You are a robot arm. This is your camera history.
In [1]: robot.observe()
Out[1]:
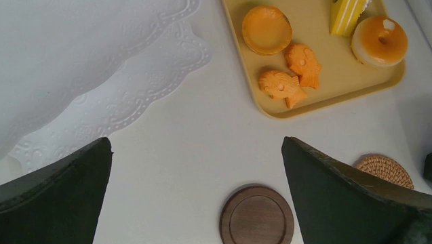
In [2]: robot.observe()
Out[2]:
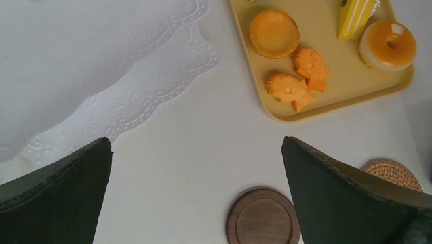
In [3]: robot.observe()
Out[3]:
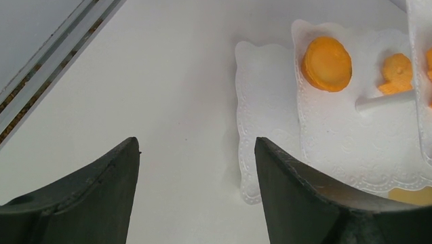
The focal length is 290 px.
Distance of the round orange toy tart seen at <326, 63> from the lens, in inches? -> 12.2 in.
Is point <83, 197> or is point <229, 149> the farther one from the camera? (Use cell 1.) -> Point <229, 149>.
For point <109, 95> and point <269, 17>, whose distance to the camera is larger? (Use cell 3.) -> Point <269, 17>.
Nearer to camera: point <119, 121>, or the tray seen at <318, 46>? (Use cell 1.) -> Point <119, 121>.
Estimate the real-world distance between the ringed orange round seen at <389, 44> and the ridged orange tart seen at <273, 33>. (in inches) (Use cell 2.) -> 6.3 in.
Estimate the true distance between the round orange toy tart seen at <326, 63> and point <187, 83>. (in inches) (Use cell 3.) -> 8.1 in.
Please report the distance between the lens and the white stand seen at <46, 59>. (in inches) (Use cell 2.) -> 8.3 in.
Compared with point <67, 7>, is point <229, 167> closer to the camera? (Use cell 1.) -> No.
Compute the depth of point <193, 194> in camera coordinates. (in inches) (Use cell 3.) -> 16.3 in.
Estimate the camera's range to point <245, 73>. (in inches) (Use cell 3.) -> 17.8 in.
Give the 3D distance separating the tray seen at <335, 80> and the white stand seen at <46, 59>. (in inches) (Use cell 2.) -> 13.4 in.
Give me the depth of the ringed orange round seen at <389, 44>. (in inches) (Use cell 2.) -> 15.3 in.
